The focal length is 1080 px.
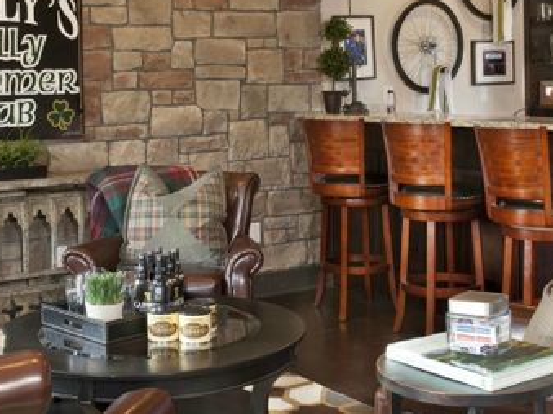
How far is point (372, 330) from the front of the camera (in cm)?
577

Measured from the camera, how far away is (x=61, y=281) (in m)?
6.16

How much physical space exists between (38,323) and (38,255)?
7.67ft

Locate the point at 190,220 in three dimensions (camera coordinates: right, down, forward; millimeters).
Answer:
(-388, 62, 4946)

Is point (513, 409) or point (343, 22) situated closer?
point (513, 409)

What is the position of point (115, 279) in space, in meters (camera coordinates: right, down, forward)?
(-0.53, 0.24, 3.62)

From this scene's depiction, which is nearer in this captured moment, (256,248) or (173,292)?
(173,292)

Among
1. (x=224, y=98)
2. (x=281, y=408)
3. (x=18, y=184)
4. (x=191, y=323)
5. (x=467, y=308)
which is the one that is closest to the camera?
(x=467, y=308)

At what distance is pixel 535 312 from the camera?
2896 mm

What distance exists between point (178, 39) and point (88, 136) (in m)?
0.82

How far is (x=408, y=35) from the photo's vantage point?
7.51 meters

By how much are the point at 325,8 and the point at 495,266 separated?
7.50ft

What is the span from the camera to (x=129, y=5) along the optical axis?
646 centimetres

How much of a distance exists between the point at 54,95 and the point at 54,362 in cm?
312

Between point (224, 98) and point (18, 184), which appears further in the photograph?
point (224, 98)

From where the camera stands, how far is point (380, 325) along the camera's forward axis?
5.88 metres

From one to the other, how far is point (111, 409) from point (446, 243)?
13.4 ft

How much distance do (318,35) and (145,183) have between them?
2459 mm

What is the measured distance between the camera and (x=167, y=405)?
2407 mm

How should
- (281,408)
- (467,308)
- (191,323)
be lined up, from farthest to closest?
(281,408) → (191,323) → (467,308)

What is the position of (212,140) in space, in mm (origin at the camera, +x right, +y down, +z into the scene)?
(-394, -413, 6809)

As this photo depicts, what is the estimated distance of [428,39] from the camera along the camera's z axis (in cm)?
760

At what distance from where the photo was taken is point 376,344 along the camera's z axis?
5.45 m
